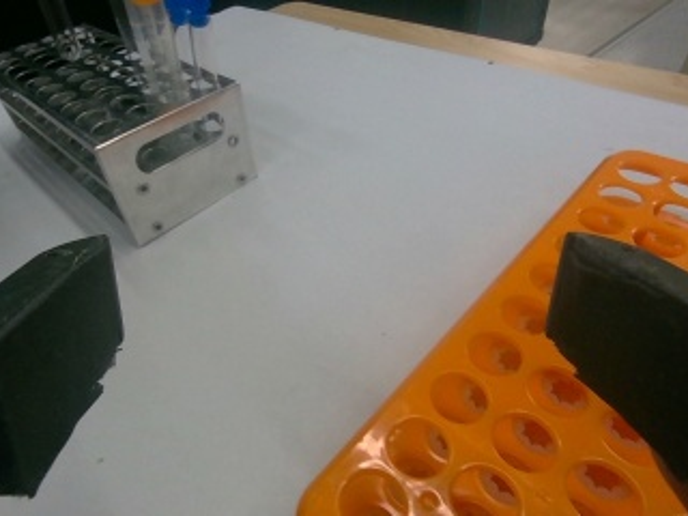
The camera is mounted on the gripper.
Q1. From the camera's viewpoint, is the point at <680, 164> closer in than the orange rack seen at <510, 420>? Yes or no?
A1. No.

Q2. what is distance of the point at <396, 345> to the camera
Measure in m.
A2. 0.232 m.

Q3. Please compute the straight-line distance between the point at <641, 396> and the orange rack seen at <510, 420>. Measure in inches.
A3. 3.3 in.

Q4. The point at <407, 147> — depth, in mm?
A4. 358 mm.

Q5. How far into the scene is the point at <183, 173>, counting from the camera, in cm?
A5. 29.3 cm.

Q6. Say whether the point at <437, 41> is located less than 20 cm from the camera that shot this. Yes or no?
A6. No.

